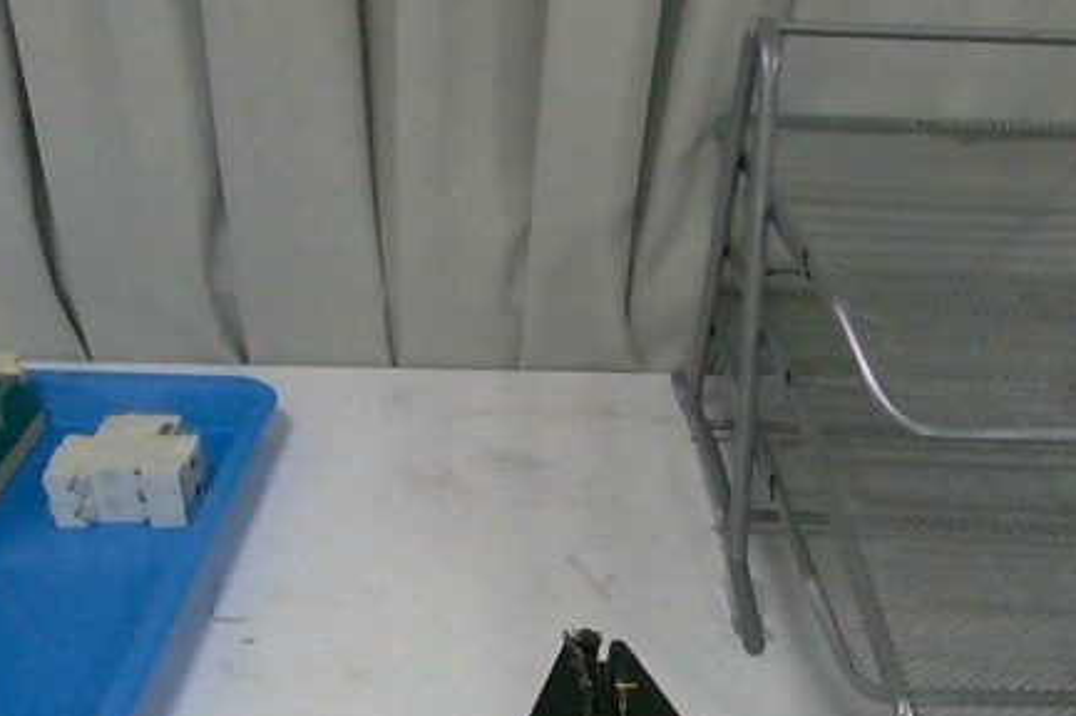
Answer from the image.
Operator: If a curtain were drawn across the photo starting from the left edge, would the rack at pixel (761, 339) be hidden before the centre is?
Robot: no
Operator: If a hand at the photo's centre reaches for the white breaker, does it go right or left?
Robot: left
